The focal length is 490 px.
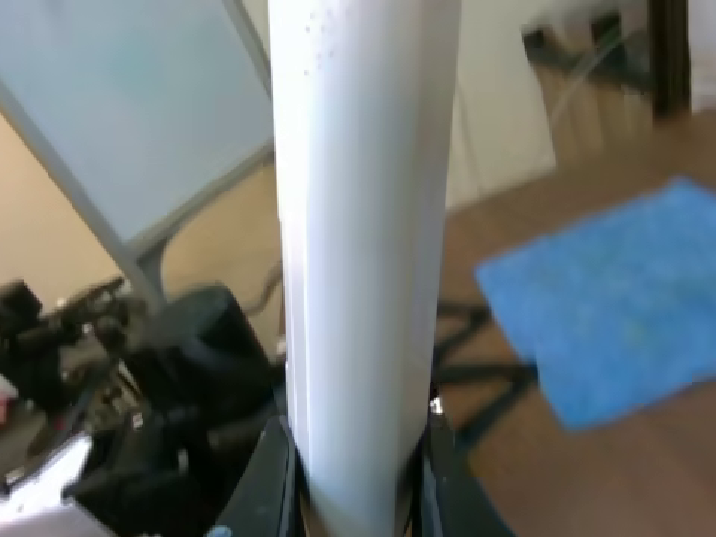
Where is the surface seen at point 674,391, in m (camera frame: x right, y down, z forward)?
(0.281, 0.109, 0.430)

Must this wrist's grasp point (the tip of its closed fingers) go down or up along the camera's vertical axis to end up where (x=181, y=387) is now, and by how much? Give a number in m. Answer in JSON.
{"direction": "down", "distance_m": 0.040}

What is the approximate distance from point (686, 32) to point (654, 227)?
45.9 centimetres

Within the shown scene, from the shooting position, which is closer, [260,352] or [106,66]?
[260,352]

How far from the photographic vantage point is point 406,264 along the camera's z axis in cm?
7.1

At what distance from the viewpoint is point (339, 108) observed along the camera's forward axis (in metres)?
0.062

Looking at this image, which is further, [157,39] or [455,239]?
[157,39]

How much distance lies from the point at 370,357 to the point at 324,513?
32 millimetres

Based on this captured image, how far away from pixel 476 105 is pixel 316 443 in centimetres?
181.6

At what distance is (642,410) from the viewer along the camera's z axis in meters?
0.431

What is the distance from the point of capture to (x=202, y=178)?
5.982 ft

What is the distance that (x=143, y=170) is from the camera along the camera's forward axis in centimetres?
171.4

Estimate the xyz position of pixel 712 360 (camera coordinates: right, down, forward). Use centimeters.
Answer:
(32.0, 8.3, 43.9)

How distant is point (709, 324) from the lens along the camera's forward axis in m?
0.471

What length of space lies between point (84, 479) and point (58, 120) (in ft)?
5.205

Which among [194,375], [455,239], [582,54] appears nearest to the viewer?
[194,375]

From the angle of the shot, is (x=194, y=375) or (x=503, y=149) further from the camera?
(x=503, y=149)

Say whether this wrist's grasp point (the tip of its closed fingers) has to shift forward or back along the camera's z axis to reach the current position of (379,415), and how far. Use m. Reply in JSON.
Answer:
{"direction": "back", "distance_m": 0.021}

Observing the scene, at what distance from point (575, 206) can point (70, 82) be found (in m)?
1.571

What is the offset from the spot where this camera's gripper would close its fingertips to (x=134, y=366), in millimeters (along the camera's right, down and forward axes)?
(-133, 27, 191)

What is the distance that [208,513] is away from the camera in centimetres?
32.3

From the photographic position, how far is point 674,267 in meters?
0.548

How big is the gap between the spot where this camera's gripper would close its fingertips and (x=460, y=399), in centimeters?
44.9

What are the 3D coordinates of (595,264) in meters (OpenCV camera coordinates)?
(0.296, -0.005, 0.607)

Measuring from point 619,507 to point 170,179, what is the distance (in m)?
1.724

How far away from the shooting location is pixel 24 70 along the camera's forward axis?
1486 mm

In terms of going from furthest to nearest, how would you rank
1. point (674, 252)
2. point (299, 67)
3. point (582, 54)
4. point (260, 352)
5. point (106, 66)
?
1. point (106, 66)
2. point (582, 54)
3. point (674, 252)
4. point (260, 352)
5. point (299, 67)
